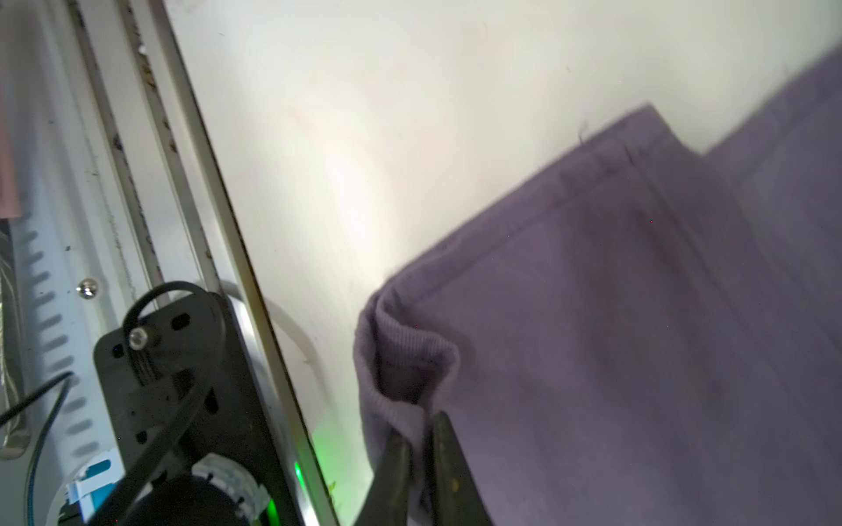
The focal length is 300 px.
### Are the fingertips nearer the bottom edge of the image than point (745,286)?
Yes.

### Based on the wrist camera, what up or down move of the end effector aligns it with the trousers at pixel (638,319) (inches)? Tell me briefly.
Nudge it 0.6 inches up.

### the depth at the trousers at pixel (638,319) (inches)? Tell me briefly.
That's 4.6 inches.

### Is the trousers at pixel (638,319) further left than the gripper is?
no

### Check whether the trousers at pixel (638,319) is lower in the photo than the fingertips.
No.

